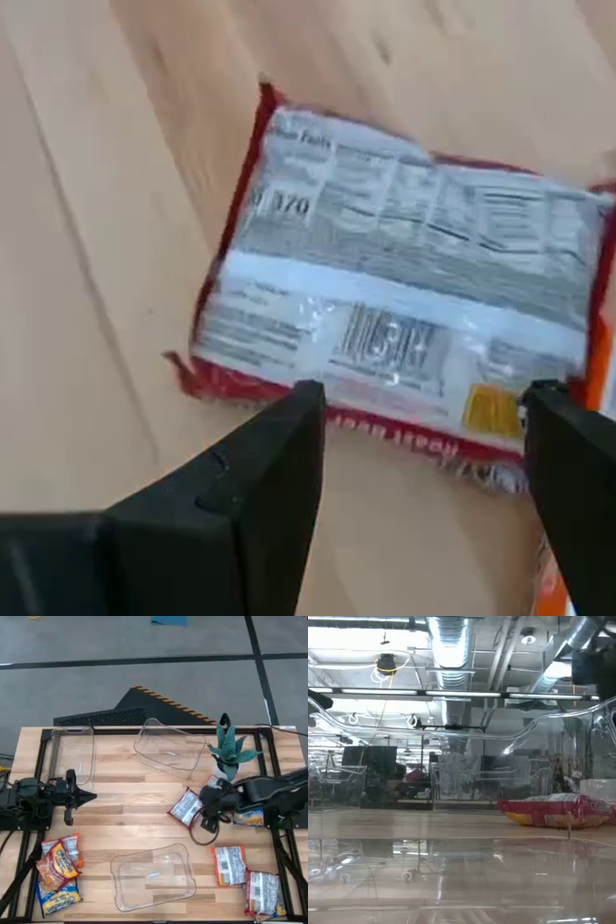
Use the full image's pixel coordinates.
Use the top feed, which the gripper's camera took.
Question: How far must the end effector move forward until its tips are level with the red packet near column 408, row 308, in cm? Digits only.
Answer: 4

